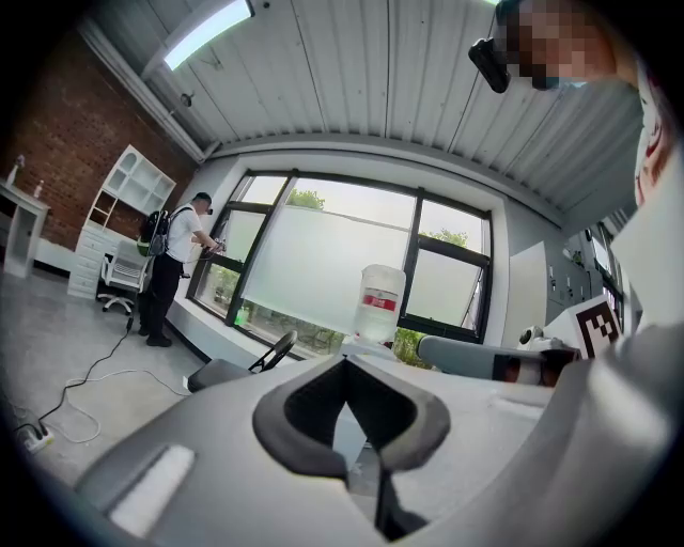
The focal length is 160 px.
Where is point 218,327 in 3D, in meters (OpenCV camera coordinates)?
(-1.262, 0.536, 1.364)

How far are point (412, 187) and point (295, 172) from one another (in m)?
1.510

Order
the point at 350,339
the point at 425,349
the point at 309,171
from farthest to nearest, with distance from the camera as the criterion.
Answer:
1. the point at 309,171
2. the point at 350,339
3. the point at 425,349

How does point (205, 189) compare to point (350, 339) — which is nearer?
point (350, 339)

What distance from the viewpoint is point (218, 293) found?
5.934ft

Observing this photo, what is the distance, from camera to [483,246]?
4.853ft

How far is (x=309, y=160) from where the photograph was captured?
1720 millimetres

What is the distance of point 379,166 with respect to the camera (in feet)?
5.025

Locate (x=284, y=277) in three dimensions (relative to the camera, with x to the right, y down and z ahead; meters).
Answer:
(-0.623, 0.026, 1.679)

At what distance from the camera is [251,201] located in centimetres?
205.8

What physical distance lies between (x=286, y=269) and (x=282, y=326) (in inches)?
23.96

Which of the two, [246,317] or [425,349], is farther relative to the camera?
[246,317]

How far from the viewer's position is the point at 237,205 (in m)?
1.933

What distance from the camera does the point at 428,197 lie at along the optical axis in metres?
1.628

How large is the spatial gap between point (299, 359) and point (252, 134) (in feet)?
9.682

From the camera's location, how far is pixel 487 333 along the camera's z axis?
114.8 cm

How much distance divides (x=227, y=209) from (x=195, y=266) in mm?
920

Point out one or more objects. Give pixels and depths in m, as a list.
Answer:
- chair (230,371): 0.765 m
